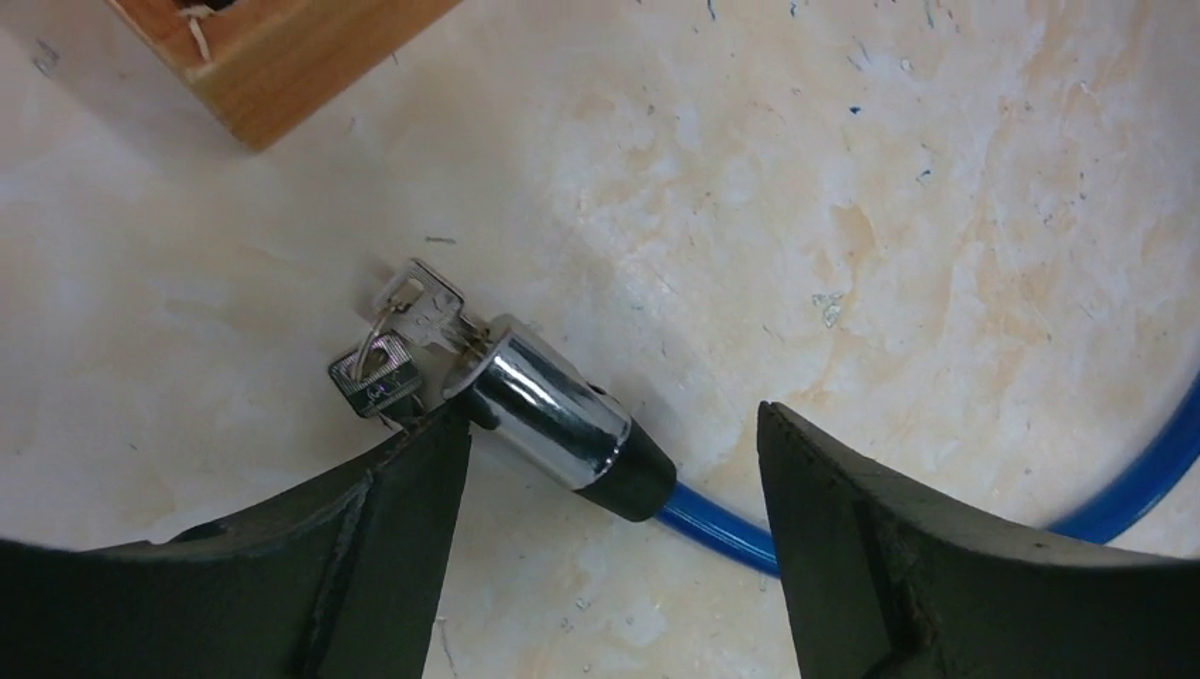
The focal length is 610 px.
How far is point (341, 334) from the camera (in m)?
0.144
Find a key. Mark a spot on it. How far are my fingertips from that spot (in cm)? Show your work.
Where the fingertips would meet: pixel (609, 419), depth: about 14.9 cm
Key: pixel (381, 395), depth: about 14.3 cm
Ahead = object depth - fingertip depth = 14.3 - 14.9 = -0.6 cm
Right of the fingertips: about -5.4 cm
Down from the fingertips: about -0.6 cm
Straight-line distance = sqrt(ahead^2 + right^2 + down^2) = sqrt((-0.6)^2 + (-5.4)^2 + (-0.6)^2) = 5.5 cm
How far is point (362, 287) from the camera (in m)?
0.145
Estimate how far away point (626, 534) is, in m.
0.173
